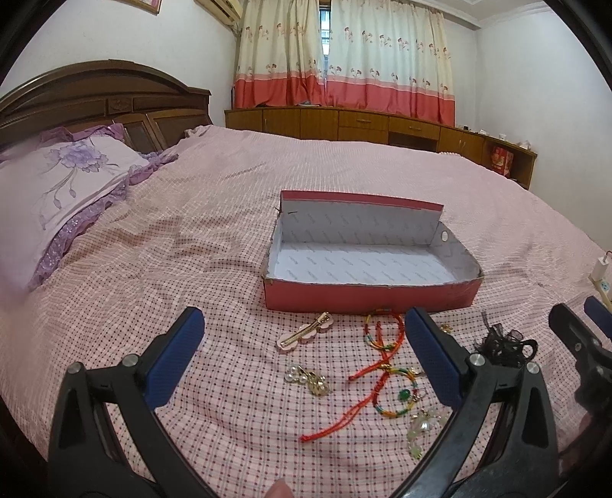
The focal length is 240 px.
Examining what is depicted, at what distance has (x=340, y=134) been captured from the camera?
210.3cm

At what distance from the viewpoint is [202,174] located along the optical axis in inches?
27.23

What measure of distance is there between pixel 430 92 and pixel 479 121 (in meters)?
0.789

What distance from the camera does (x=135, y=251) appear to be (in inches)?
12.87

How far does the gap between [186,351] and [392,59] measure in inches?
117.72

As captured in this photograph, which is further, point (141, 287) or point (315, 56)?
point (315, 56)

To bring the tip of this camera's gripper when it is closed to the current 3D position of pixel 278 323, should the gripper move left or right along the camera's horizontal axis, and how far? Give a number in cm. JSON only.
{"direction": "left", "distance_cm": 2.5}

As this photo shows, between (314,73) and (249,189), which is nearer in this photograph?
(249,189)

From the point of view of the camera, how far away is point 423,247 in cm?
38.2

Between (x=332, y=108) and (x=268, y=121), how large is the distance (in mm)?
647

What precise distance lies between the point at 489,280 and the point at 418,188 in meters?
0.417

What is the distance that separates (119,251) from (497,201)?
1.037m

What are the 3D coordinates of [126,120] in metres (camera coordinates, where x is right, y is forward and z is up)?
(-0.796, 0.731, 0.562)

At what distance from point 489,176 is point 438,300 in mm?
1159

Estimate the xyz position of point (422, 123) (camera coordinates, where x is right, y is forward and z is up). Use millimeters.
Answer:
(1245, 1973, 1252)

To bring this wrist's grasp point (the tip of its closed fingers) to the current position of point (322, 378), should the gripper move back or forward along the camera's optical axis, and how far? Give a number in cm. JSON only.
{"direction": "forward", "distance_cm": 4.2}

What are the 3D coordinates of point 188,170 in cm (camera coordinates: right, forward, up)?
(-37.5, 68.5, 24.4)

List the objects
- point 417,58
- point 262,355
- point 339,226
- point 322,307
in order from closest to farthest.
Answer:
point 262,355
point 322,307
point 339,226
point 417,58

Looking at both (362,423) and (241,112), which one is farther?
(241,112)

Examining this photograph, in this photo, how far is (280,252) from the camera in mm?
358

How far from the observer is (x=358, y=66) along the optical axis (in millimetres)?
1996

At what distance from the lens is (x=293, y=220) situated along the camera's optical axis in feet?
1.213

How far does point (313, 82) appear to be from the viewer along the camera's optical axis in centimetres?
200.6

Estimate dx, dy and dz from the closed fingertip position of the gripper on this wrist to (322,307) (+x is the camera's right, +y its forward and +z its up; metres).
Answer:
(0.021, 0.111, -0.031)

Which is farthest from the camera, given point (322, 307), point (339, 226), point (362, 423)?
point (339, 226)

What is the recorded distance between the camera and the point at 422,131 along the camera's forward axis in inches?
79.10

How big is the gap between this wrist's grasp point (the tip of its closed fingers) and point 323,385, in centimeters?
9.1
